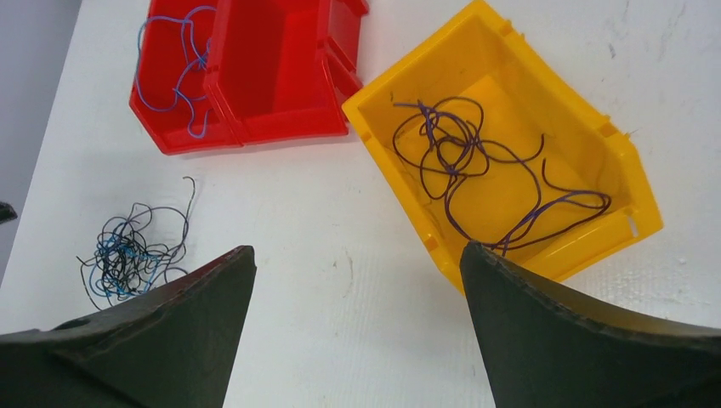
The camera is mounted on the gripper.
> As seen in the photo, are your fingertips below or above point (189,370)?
Above.
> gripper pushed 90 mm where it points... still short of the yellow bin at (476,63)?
Yes.
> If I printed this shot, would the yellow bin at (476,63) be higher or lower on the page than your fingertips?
Higher.
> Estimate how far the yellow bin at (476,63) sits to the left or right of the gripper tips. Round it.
Right 9 cm.
